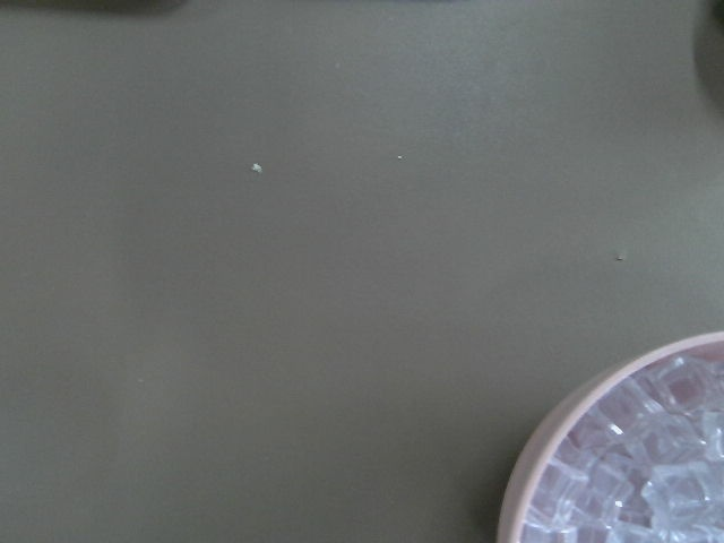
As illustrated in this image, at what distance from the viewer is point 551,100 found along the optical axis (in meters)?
0.315

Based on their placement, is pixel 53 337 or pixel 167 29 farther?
pixel 167 29

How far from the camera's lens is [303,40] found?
0.316 metres

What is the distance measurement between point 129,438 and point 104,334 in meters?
0.058

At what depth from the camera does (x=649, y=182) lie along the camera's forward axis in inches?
12.20

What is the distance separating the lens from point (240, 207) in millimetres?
301

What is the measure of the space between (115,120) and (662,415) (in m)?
0.325

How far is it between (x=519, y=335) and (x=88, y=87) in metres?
0.290

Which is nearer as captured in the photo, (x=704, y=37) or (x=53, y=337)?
(x=53, y=337)

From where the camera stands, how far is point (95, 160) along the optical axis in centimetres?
30.3

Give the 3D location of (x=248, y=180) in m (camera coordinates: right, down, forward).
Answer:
(-0.067, -0.052, 0.304)

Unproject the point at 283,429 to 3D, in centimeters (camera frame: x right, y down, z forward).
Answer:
(-4.4, 8.7, 28.5)

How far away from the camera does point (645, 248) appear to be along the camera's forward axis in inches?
11.98

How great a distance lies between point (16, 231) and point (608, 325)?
1.116ft

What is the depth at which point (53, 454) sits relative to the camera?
280 millimetres

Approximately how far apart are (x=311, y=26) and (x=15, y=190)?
0.198 meters

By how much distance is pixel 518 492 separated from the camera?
0.668ft

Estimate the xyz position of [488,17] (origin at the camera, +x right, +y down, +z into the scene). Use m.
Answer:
(0.077, -0.155, 0.322)

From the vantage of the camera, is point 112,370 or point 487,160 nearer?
point 112,370

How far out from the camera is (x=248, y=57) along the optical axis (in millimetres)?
314

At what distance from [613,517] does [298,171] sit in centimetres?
23.5
